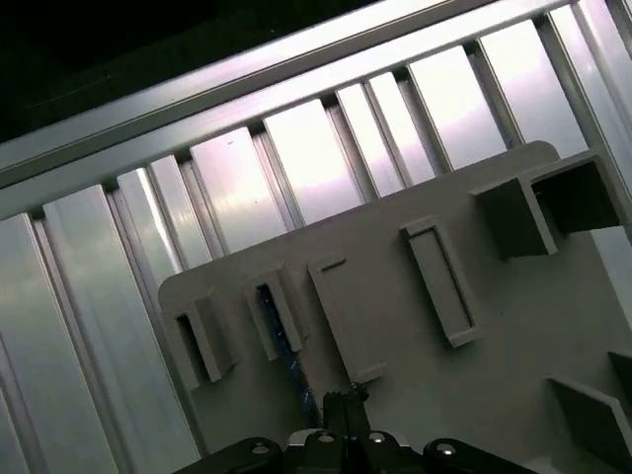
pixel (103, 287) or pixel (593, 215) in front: pixel (593, 215)
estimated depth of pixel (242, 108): 19.6cm
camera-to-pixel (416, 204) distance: 18.9cm
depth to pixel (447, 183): 19.0cm
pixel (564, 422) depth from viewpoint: 18.2cm
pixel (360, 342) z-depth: 17.6cm
